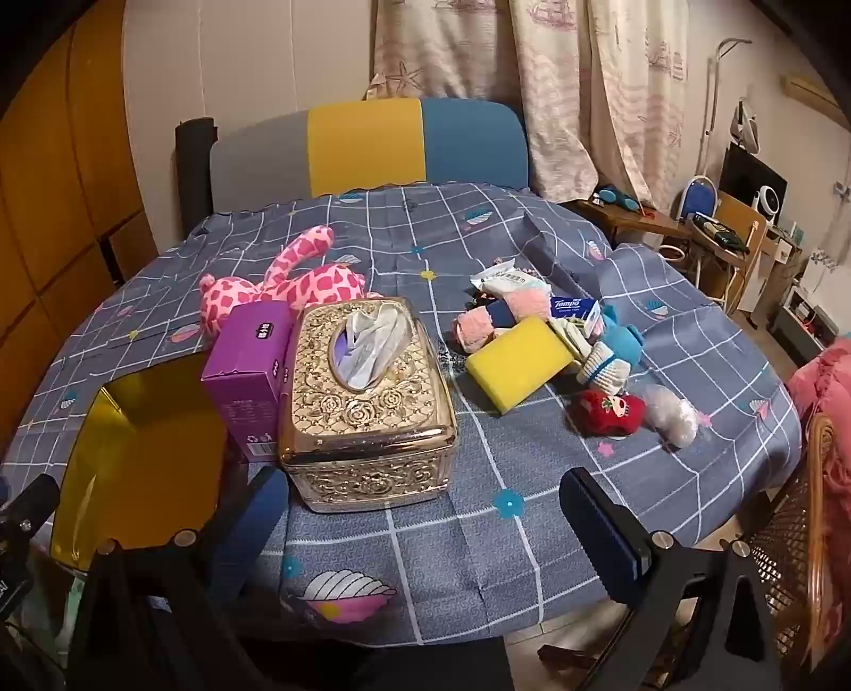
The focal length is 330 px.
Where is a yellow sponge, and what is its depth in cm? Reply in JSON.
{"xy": [527, 356], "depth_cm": 32.4}
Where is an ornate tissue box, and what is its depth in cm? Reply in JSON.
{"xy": [376, 445], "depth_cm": 19.2}
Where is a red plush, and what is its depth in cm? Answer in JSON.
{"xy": [604, 413], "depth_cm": 28.5}
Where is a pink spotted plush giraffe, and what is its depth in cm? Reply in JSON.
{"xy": [329, 281], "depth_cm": 32.2}
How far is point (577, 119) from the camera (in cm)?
86.5
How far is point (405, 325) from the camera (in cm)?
24.6
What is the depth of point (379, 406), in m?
0.205
